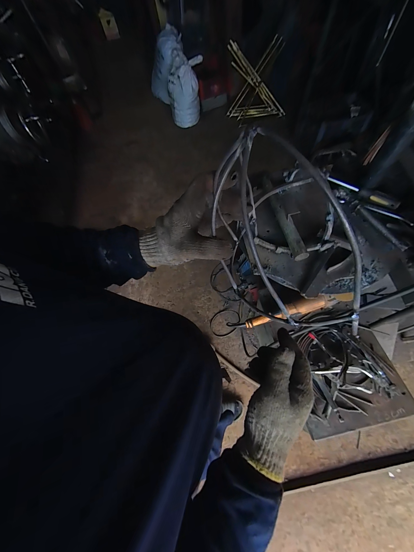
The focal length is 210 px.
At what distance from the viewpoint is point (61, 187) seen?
141.4 cm

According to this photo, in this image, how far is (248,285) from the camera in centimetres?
103.9

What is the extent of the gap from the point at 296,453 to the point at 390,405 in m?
0.609

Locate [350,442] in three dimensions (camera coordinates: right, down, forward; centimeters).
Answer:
(67.9, 78.8, 101.2)

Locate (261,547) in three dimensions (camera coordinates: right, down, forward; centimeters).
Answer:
(5.6, 28.2, 22.3)

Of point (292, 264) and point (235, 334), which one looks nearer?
point (292, 264)

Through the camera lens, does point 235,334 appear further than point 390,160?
Yes

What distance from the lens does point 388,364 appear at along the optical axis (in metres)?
0.688

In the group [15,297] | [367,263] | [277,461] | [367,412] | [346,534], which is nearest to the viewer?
[15,297]

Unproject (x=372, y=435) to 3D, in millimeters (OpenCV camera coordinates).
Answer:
(796, 765, 1028)

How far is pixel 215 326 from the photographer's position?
1.314m

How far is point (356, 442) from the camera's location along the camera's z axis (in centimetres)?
101.2

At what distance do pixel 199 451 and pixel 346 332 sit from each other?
2.206 ft

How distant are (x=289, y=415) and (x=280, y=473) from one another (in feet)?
0.197

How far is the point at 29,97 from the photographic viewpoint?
134.3 cm

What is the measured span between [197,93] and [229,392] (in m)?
2.618

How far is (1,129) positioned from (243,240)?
1.471 meters

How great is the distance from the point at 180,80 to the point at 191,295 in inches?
82.57

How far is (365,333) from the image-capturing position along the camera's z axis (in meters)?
0.729

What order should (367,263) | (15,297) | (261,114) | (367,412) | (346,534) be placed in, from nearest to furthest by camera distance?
(15,297), (367,263), (367,412), (346,534), (261,114)

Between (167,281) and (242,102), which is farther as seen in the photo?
(242,102)

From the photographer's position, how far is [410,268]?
1.761 ft

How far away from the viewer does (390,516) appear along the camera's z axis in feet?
2.994
